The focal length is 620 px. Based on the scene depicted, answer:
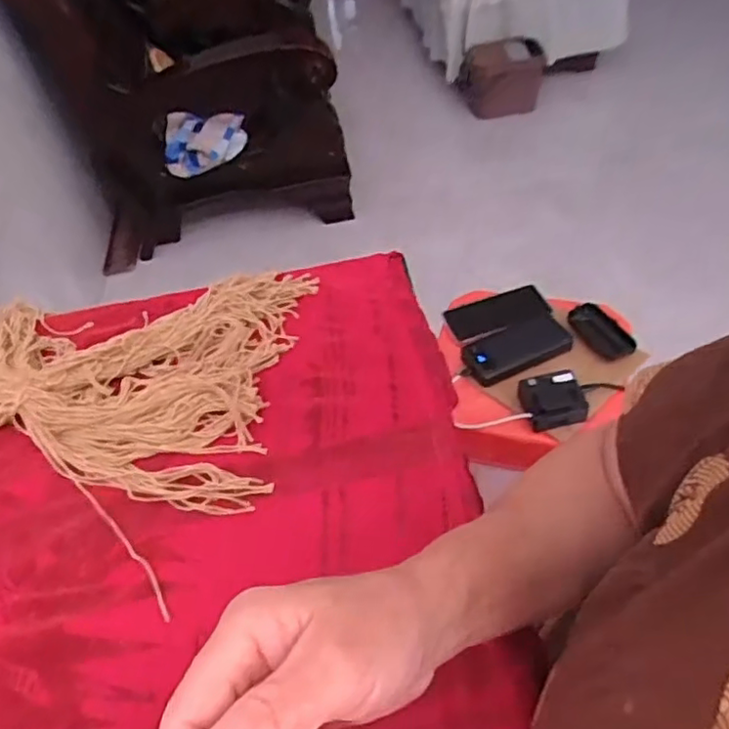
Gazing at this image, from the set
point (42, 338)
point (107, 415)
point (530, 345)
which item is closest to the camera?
point (107, 415)

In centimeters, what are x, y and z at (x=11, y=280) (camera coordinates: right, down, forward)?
(-102.2, -24.2, 180.6)

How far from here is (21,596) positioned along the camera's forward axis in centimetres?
41.6

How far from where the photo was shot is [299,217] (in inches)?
77.97

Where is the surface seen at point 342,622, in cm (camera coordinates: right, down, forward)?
(-0.8, 9.8, 23.7)

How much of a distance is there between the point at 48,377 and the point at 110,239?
156.8 cm

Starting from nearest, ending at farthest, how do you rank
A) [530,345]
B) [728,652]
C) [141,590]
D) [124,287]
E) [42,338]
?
1. [728,652]
2. [141,590]
3. [42,338]
4. [530,345]
5. [124,287]

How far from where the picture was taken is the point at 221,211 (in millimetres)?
1991

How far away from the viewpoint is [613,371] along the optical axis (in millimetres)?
890

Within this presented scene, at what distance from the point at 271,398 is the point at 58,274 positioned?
63.58 inches

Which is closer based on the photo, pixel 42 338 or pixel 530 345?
pixel 42 338

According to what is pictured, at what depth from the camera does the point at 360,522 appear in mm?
429

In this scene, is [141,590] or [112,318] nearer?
[141,590]

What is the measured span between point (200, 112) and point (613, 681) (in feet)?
6.382

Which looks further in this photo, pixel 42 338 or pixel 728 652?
pixel 42 338

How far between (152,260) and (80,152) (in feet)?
1.248

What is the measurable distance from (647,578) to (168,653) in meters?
0.280

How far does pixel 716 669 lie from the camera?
221 mm

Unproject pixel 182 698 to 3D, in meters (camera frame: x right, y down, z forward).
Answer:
(-0.065, 0.120, 0.224)

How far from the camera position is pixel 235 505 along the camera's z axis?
1.468 ft

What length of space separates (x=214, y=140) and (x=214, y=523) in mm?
1635

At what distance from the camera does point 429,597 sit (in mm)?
261

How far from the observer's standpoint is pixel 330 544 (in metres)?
0.423
